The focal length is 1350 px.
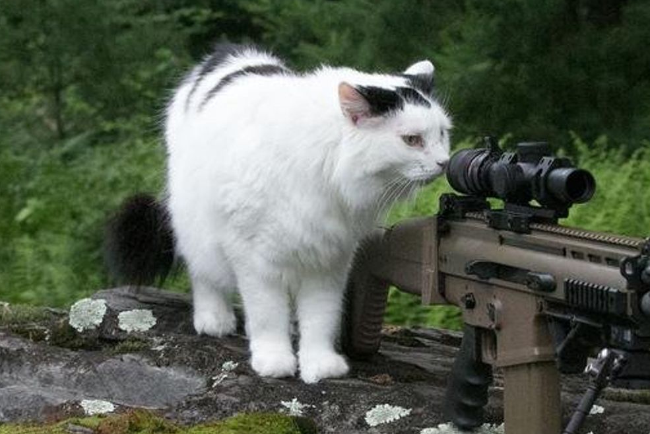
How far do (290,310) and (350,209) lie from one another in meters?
0.58

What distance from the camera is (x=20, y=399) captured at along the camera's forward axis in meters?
4.61

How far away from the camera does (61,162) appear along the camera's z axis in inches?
462

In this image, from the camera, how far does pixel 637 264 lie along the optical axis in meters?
3.20

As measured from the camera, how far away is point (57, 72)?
11.9 meters

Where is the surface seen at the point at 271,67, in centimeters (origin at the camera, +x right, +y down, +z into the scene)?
(-20, -57, 523)

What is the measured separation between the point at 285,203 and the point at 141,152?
6753 mm

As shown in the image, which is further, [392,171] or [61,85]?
[61,85]

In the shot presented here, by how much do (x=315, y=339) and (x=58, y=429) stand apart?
38.8 inches

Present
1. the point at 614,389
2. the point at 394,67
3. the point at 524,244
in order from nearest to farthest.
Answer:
the point at 524,244 < the point at 614,389 < the point at 394,67

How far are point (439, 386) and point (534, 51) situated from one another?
6.71 metres

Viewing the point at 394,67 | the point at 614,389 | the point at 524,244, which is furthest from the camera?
the point at 394,67

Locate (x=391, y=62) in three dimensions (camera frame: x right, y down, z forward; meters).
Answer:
(0.54, -1.24, 10.94)

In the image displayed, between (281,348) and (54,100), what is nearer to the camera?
(281,348)

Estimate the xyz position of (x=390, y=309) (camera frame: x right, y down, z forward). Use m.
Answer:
(0.42, 0.59, 8.65)

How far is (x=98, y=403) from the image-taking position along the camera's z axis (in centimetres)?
459

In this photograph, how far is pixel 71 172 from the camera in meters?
11.2

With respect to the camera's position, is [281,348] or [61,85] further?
[61,85]

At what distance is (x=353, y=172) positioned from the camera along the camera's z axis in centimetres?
447

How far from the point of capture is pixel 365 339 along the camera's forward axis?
16.3 feet

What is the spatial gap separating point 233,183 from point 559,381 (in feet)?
4.80

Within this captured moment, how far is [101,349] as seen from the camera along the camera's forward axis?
17.1 ft

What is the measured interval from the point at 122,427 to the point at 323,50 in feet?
22.3
